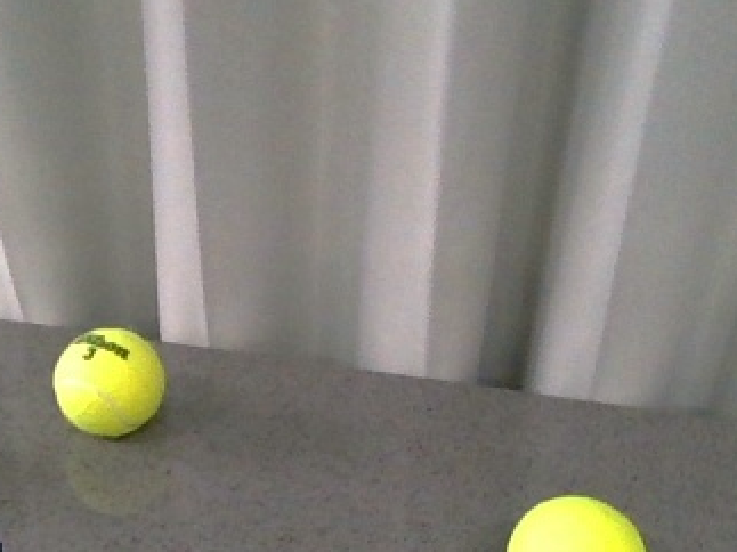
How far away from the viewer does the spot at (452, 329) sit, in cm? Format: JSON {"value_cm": 65.6}
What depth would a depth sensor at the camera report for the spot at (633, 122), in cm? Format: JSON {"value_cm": 56.8}
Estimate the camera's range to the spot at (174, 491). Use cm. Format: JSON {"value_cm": 53.4}
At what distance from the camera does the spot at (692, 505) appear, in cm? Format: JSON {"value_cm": 55.4}
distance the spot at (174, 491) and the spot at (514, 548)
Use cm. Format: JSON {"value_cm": 20.7}
